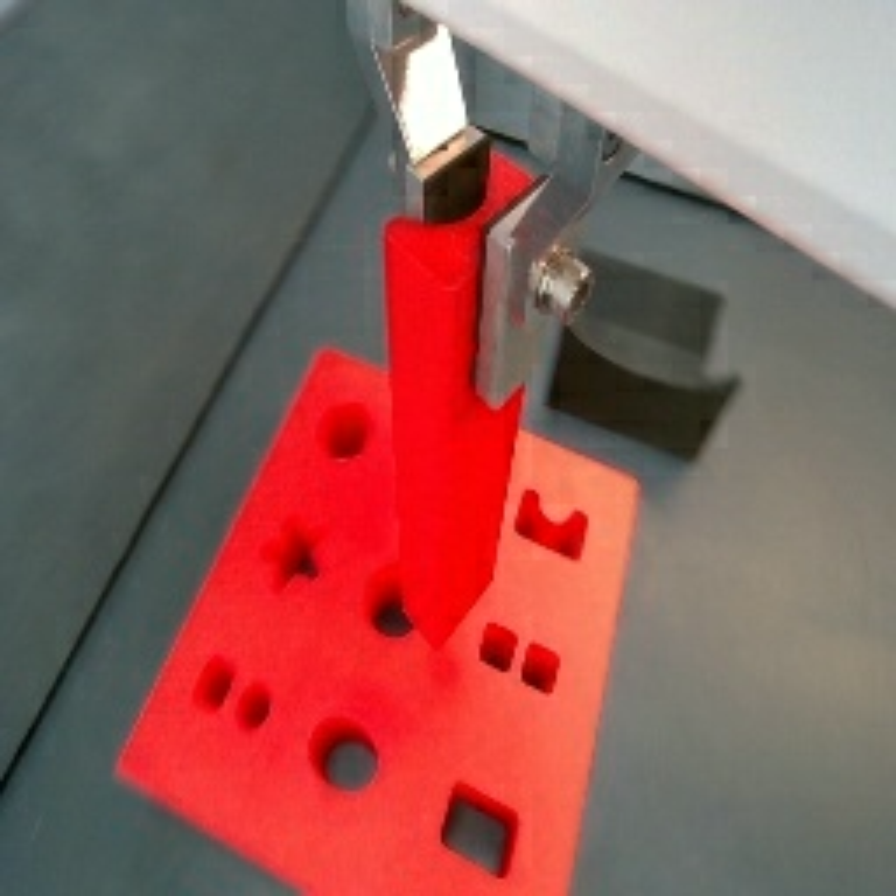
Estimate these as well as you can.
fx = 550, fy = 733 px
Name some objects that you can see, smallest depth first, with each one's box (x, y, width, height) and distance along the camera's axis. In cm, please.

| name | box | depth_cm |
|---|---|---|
| red board with holes | [119, 354, 518, 542] | 29.1 |
| black plastic part | [550, 256, 188, 202] | 44.8 |

